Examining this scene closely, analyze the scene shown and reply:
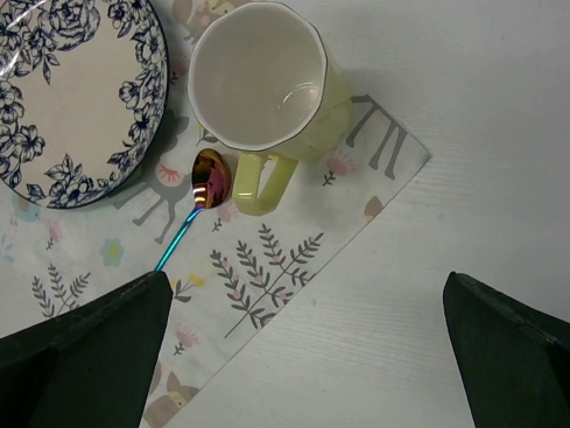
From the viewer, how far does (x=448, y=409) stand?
0.322 m

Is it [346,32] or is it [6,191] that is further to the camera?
[6,191]

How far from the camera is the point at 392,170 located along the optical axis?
33.4 centimetres

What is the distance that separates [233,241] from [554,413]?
30.9 centimetres

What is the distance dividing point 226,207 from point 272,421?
0.577ft

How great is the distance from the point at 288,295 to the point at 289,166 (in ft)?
0.350

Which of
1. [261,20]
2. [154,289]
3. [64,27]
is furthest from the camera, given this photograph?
[64,27]

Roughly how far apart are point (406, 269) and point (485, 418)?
224mm

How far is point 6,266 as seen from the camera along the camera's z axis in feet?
1.506

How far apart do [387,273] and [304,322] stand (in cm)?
7.6

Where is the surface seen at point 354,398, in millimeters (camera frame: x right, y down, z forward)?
(53, 139, 344)

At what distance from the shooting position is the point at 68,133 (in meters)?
0.426

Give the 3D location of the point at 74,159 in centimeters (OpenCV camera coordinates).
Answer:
(-19.1, -5.0, 42.3)

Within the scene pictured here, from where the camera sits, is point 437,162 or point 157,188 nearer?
point 437,162

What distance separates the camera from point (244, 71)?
0.930 ft

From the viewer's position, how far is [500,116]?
31.0cm

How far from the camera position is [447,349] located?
1.056 ft

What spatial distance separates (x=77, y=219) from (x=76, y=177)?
38 millimetres

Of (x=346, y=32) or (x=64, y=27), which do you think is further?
(x=64, y=27)

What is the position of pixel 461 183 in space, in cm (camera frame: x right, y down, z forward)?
(12.4, -2.1, 31.9)

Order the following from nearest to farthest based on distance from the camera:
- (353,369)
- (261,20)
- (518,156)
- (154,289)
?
(154,289) < (261,20) < (518,156) < (353,369)

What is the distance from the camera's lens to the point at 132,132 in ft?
1.316

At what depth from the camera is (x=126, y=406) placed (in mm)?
116
